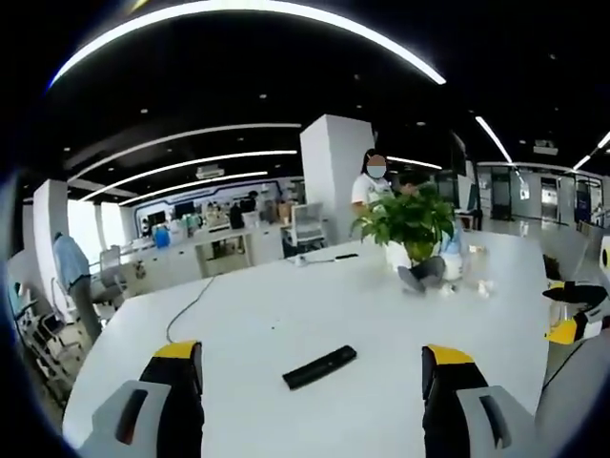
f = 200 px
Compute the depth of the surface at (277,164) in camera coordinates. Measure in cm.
525.0
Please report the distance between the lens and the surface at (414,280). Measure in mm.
525
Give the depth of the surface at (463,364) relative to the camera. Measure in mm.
67
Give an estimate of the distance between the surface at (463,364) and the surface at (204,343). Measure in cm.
54.2
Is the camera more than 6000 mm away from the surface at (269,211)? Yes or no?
no
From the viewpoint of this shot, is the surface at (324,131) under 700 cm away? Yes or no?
yes
